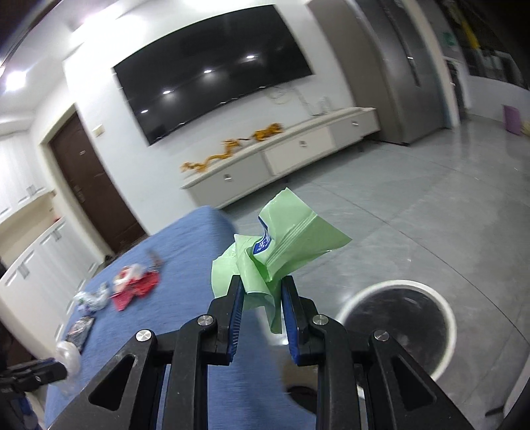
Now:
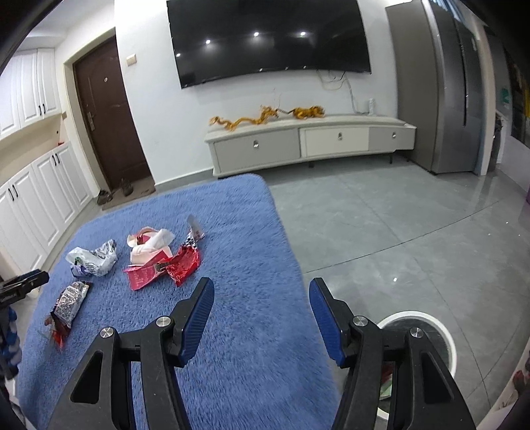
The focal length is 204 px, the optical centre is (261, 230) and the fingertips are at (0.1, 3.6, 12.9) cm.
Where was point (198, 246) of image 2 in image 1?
[159, 271]
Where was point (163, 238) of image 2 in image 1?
[137, 271]
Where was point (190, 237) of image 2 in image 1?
[153, 265]
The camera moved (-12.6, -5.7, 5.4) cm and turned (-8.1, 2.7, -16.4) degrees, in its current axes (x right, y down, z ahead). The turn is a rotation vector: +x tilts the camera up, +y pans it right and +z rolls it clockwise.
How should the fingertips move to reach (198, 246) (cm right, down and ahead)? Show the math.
Match in image 1: (159, 271)
Lens distortion: too large to triangulate
Estimated depth ~ 29.7 cm
Right of the camera ~ -9.5 cm
Down from the camera ~ 2.4 cm
Offset = (right, down, depth) - fingertips = (-9.5, 2.4, 29.7) - (0.1, 3.6, 12.9) = (-9.6, -1.2, 16.8) cm
Would closing now pinch that exact spot? no
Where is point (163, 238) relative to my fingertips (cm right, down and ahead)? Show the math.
Match in image 1: (137, 271)
Lens distortion: too large to triangulate
Estimated depth ~ 29.0 cm
Right of the camera ~ -15.2 cm
Down from the camera ~ 1.3 cm
Offset = (right, down, depth) - fingertips = (-15.2, 1.3, 29.0) - (0.1, 3.6, 12.9) = (-15.3, -2.3, 16.1) cm
Would closing now pinch that exact spot? no
